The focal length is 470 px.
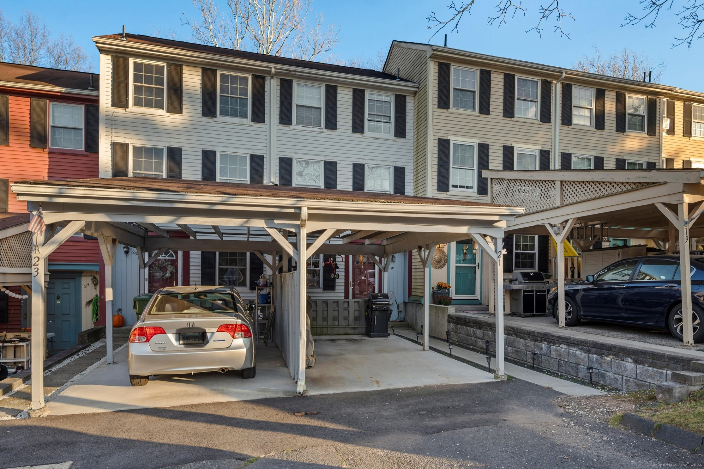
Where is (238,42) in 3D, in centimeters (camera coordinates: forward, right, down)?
(2350, -564, -955)

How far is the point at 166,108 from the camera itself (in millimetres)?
14266

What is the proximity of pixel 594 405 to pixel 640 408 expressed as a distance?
22.9 inches

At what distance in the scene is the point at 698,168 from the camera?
700 centimetres

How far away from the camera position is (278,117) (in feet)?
49.6

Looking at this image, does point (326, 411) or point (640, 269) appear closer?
point (326, 411)

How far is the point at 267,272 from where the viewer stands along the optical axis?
1547 cm

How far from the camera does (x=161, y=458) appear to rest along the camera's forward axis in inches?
183

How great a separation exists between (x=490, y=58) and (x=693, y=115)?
9.57m

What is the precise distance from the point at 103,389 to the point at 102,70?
407 inches

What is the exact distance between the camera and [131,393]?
7000mm

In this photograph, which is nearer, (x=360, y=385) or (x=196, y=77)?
(x=360, y=385)

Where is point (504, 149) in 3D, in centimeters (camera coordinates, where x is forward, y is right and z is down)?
(1647, 530, -294)

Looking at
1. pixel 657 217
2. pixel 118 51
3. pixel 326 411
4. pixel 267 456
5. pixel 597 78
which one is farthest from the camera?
pixel 597 78

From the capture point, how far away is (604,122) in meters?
17.6

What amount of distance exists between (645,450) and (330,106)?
13124 millimetres

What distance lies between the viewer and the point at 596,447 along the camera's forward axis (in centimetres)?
487

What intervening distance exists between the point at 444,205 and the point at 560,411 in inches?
132

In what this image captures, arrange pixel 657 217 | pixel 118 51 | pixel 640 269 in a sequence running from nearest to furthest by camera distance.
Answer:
pixel 640 269
pixel 657 217
pixel 118 51

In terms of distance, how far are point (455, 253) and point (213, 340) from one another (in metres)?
10.8

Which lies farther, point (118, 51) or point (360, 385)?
point (118, 51)

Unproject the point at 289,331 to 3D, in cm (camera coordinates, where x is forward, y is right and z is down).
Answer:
(838, -111, 172)

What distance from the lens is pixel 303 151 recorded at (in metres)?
15.3
